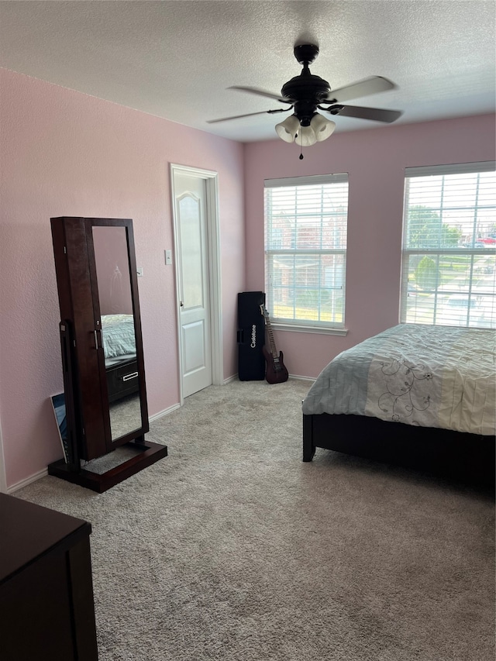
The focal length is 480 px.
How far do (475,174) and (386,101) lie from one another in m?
1.12

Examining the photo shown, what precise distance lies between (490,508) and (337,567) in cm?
103

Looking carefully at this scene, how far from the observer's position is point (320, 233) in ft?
15.9

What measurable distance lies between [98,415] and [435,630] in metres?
2.13

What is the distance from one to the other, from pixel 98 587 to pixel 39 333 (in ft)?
5.22

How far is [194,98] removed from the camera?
3291mm

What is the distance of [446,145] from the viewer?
13.4ft

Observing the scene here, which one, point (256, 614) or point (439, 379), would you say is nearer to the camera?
point (256, 614)

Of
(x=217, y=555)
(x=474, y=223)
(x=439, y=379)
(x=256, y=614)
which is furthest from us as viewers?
(x=474, y=223)

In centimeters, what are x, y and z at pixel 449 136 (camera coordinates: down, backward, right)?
(-165, -406, 172)

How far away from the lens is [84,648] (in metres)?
1.19

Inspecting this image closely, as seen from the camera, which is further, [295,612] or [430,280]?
[430,280]

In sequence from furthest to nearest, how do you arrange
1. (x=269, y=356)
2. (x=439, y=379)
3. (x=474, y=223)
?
(x=269, y=356) → (x=474, y=223) → (x=439, y=379)

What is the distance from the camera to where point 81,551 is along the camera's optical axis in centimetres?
115

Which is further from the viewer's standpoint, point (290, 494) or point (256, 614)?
point (290, 494)

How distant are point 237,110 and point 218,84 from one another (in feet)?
2.11

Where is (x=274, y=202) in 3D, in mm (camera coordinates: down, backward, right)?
(-1348, -5039, 282)

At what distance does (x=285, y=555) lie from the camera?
228 cm

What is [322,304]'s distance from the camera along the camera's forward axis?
4941 millimetres

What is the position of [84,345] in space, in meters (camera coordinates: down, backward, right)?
(0.09, -2.90, -0.99)

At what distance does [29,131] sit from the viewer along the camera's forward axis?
2879 millimetres

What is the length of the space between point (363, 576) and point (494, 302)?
2868 mm

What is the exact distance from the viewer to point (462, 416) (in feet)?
8.63
